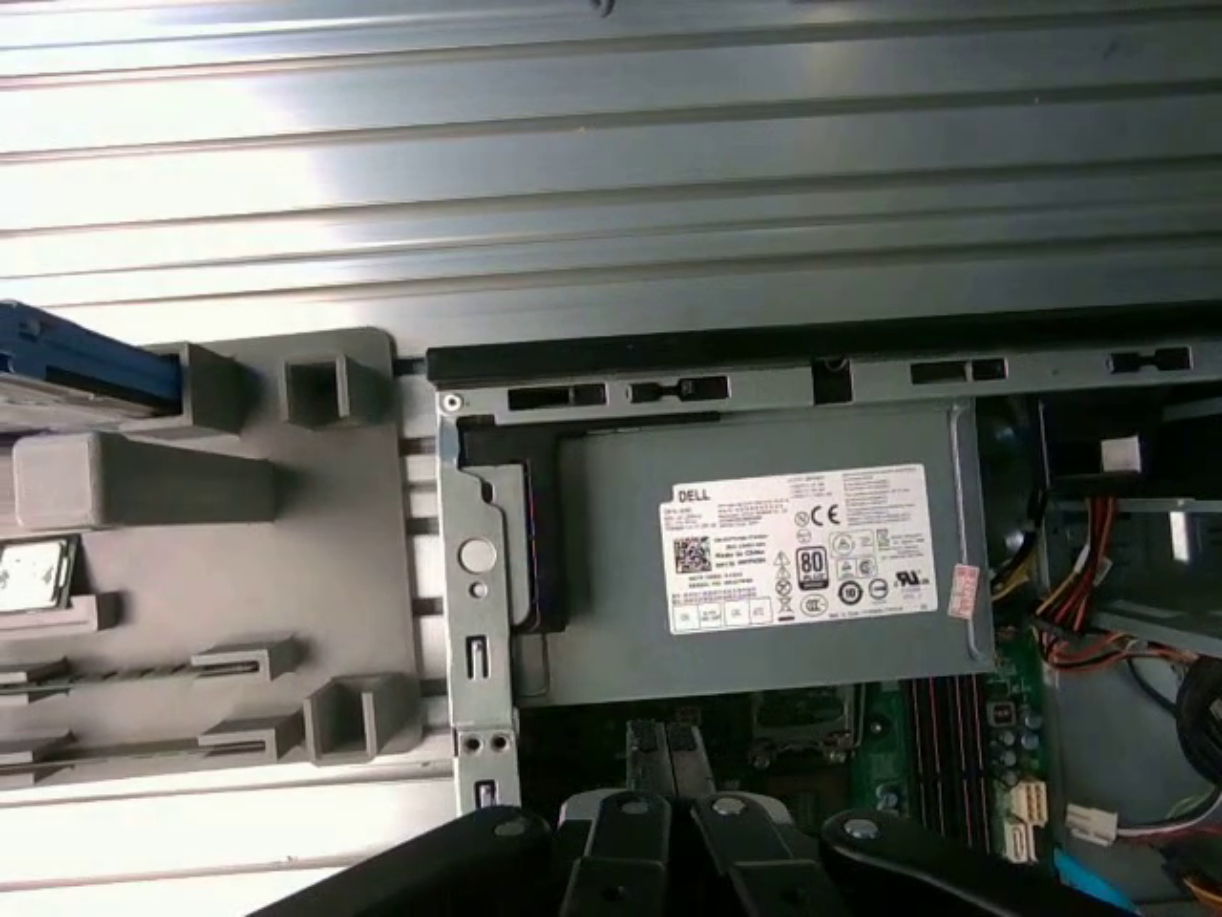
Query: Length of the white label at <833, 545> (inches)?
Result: 3.0
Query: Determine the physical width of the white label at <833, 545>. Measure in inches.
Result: 1.6
